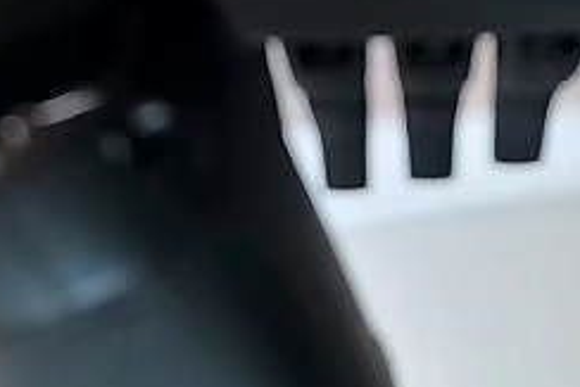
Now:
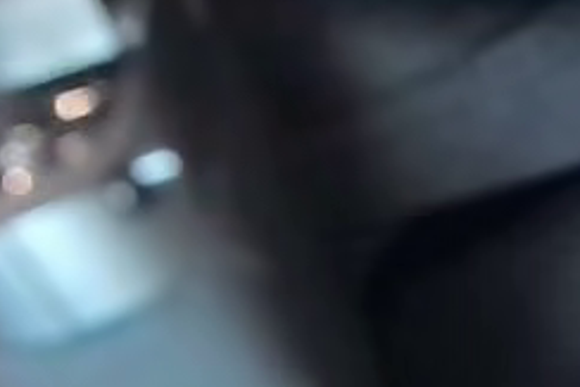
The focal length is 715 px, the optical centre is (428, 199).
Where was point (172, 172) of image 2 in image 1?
moved
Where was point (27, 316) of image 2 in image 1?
moved
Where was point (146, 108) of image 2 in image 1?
moved
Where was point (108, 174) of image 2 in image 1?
moved
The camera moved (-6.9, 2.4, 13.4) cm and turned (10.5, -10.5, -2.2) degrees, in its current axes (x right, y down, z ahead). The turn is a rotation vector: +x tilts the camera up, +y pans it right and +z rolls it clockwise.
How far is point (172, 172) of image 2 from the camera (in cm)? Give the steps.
In image 1: it moved, so can't triangulate
Depth by eye ≈ 4.8 cm
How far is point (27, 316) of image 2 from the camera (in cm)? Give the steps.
In image 1: it moved, so can't triangulate
Depth by eye ≈ 5.0 cm
